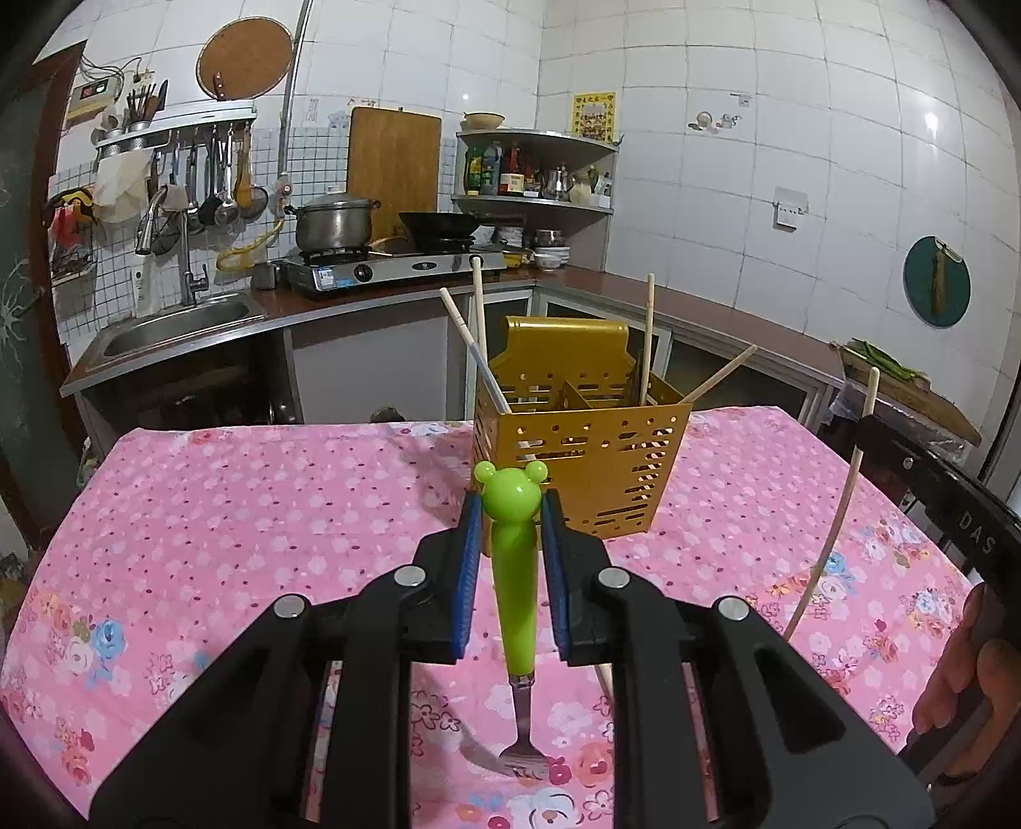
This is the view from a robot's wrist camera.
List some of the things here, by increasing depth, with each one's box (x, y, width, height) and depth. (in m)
- gold utensil basket: [472, 317, 220, 222], 0.321 m
- metal ladle: [214, 128, 25, 98], 0.896 m
- gas stove: [276, 250, 230, 48], 0.924 m
- silver cooking pot: [285, 192, 96, 61], 0.963 m
- black wok: [399, 212, 80, 37], 1.254 m
- rectangular wooden cutting board: [347, 107, 95, 133], 1.326 m
- metal kettle: [542, 163, 32, 39], 1.532 m

